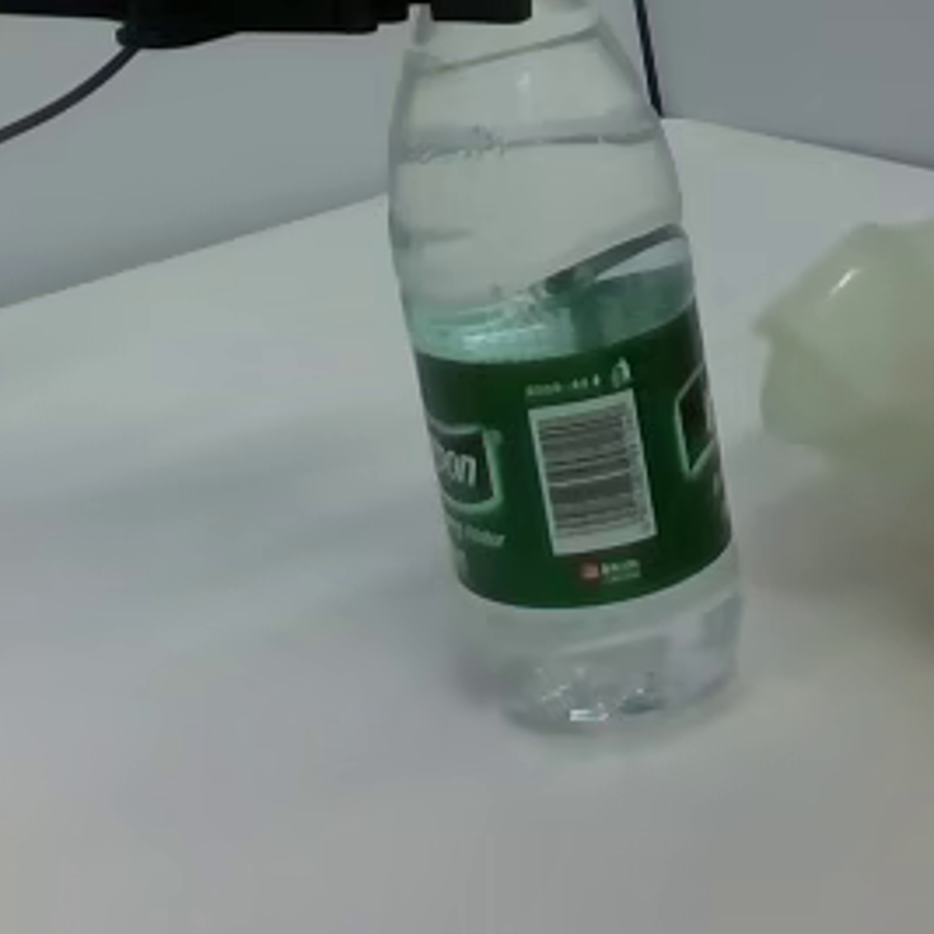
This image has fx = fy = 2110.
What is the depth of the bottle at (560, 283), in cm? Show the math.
Physical span: about 5.7 cm
Endpoints: (408, 311), (690, 261)
Span in pixels = sqrt((690 - 408)^2 + (311 - 261)^2) = 286 px
Distance = focal length * physical span / span in pixels = 2110 * 5.7 / 286 = 42.1 cm
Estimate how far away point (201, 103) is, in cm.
90.4
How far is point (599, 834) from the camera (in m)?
0.396
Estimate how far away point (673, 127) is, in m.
0.944
